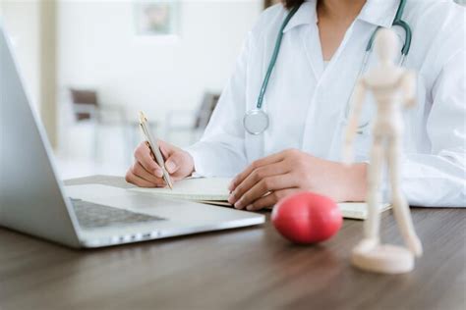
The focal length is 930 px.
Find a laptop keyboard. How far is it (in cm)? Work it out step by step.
Location: (106, 215)
Opposite edges: (75, 212), (164, 219)
Span in the image = √((164 − 75)² + (219 − 212)²) = 89 px
True span ≈ 8.8 cm
Distance from the camera = focal length × true span / span in the image = 930 × 8.8 / 89 = 92.0 cm
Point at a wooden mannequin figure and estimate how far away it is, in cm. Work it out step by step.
Location: (383, 151)
Opposite edges: (383, 29), (387, 273)
Span in the image = √((387 − 383)² + (273 − 29)²) = 244 px
True span ≈ 20.3 cm
Distance from the camera = focal length × true span / span in the image = 930 × 20.3 / 244 = 77.4 cm
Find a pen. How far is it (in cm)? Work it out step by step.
Location: (154, 148)
Opposite edges: (140, 111), (172, 188)
Span in the image = √((172 − 140)² + (188 − 111)²) = 83 px
True span ≈ 10.7 cm
Distance from the camera = focal length × true span / span in the image = 930 × 10.7 / 83 = 119.9 cm
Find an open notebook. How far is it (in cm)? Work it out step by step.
Location: (222, 193)
Opposite edges: (130, 189), (385, 209)
Span in the image = √((385 − 130)² + (209 − 189)²) = 256 px
True span ≈ 31.2 cm
Distance from the camera = focal length × true span / span in the image = 930 × 31.2 / 256 = 113.3 cm
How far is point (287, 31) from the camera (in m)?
1.516
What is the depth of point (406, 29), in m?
1.342
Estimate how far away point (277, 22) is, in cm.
155.5
